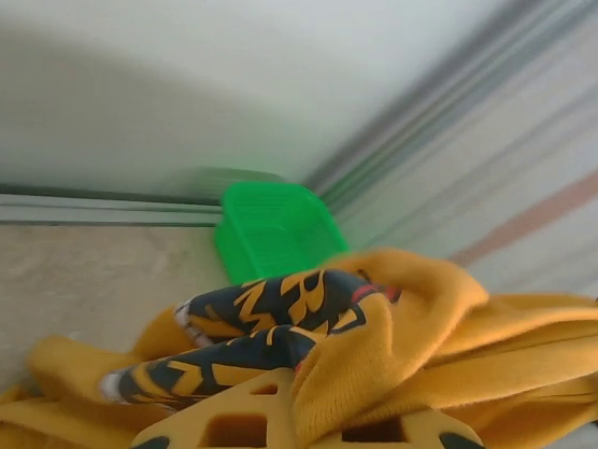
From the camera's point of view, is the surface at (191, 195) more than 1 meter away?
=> No
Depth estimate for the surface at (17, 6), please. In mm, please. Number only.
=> 398
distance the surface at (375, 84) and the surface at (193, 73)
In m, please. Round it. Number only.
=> 0.34
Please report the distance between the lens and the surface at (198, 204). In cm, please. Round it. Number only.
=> 83
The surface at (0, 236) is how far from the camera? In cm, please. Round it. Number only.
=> 50
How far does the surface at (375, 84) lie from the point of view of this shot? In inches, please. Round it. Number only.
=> 29
